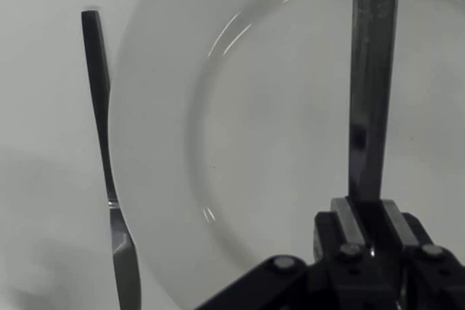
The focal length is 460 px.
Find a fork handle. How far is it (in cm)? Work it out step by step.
Position in the image: (374, 54)
Endpoints: (351, 65), (392, 68)
Size in the image = √((392 - 351)² + (68 - 65)²) = 41 px
Real size ≈ 1.4 cm
Distance = focal length · real size / size in the image = 460 · 1.4 / 41 = 15.7 cm
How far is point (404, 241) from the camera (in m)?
0.134
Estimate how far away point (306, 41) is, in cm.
22.8
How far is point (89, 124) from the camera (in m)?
0.277
